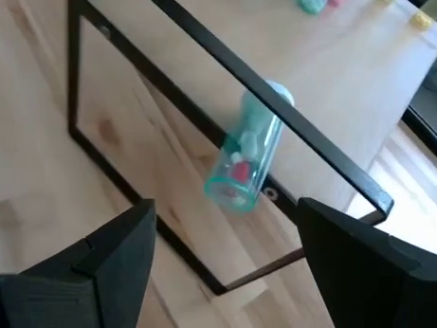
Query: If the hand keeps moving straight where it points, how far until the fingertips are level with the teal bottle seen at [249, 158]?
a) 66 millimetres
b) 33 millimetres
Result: b
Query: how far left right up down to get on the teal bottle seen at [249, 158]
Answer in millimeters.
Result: Right: 10 millimetres / up: 7 millimetres.
